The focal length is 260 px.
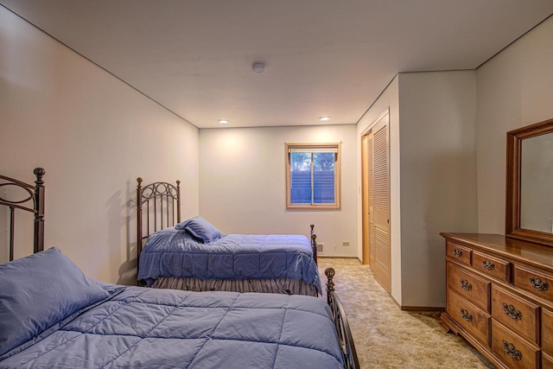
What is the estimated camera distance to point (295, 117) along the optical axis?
458 centimetres

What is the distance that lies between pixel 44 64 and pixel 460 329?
13.3 feet

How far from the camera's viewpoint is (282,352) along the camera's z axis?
1.10 meters

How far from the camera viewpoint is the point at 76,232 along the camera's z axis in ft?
7.64

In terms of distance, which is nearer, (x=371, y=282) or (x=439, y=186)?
(x=439, y=186)

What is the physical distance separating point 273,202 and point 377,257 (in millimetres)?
2126

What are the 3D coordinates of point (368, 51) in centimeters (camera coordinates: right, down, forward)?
(84, -122, 240)

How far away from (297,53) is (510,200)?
2.27m

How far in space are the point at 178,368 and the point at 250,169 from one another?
4.30 m

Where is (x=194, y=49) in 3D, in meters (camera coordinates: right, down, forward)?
(-0.73, -1.21, 2.35)

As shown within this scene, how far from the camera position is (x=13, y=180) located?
1.71 m

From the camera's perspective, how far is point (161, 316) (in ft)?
4.80

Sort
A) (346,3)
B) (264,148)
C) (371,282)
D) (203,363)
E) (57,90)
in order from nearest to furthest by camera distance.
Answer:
(203,363) → (346,3) → (57,90) → (371,282) → (264,148)

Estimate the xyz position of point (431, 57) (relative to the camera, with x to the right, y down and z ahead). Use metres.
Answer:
(1.50, -1.23, 2.54)

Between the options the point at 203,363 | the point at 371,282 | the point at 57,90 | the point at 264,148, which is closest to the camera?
the point at 203,363

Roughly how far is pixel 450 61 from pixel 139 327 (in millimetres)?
3403

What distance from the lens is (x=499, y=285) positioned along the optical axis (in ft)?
6.02

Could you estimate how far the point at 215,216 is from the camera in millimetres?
5219

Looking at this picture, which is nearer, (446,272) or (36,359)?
(36,359)

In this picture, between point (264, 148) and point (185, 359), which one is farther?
point (264, 148)

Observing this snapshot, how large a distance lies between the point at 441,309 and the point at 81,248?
3640 mm

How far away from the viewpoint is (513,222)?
2.23 metres

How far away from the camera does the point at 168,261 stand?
9.71 feet
